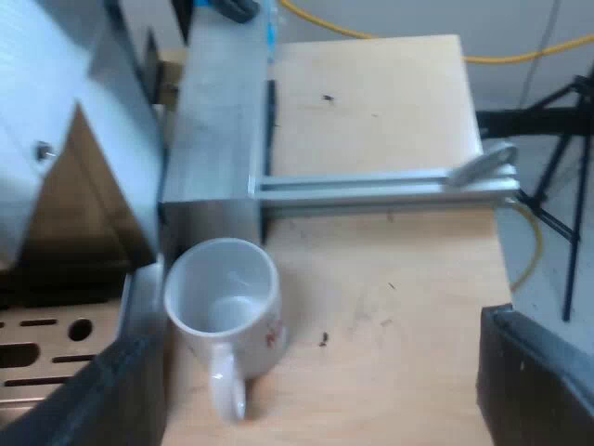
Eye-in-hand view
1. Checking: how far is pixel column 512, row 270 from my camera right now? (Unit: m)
1.27 m.
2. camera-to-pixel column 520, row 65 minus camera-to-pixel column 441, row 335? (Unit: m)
0.83 m.
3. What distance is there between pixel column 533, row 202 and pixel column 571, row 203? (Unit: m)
0.11 m.
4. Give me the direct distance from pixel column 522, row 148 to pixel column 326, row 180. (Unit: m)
1.09 m.
